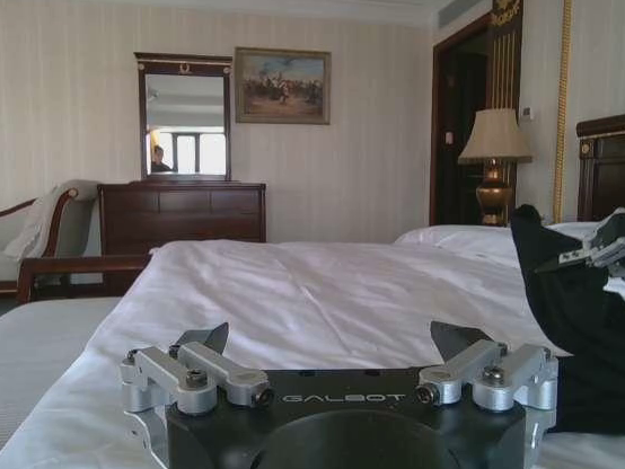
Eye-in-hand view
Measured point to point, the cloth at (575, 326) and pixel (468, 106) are 13 ft apart.
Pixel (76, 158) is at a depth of 11 ft.
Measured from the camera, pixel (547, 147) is 9 ft away.
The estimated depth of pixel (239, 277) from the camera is 4 ft.
